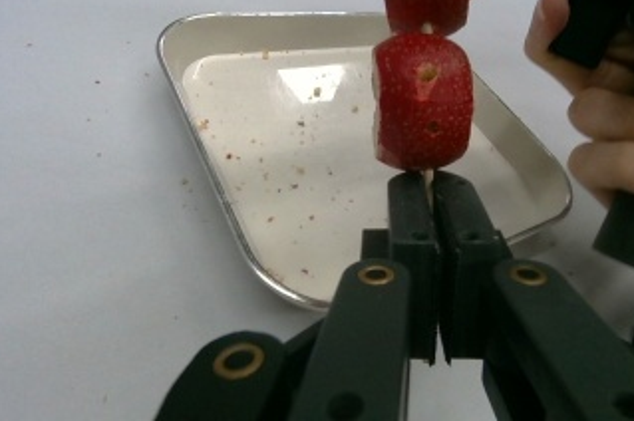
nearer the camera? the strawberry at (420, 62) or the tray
strawberry
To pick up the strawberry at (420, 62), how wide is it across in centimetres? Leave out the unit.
1.9
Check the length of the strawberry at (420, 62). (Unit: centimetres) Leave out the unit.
2.8
